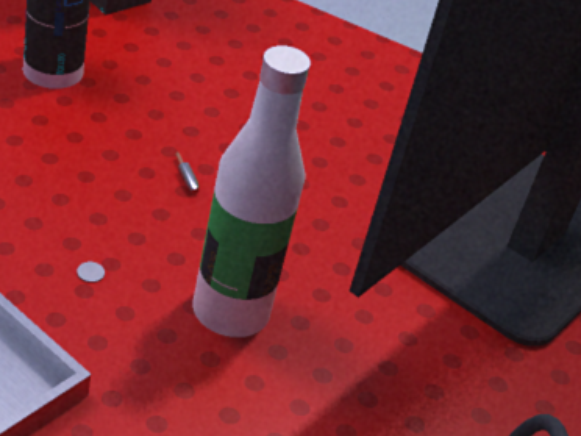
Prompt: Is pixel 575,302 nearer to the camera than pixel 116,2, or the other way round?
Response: Pixel 575,302

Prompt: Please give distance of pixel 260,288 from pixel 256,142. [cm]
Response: About 12.4 cm

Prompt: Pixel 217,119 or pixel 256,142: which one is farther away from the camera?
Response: Pixel 217,119

